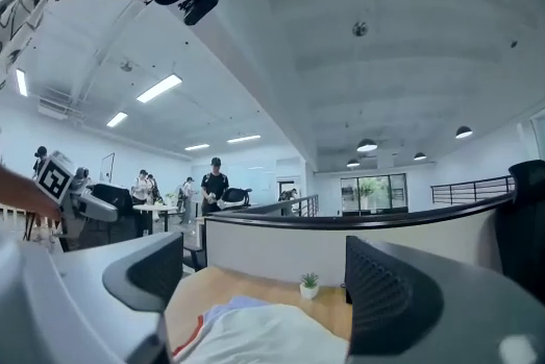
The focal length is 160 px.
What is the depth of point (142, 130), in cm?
471.9
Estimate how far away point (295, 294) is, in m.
0.465
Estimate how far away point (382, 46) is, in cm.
203.4
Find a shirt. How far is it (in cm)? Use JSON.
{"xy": [215, 184], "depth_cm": 273.7}
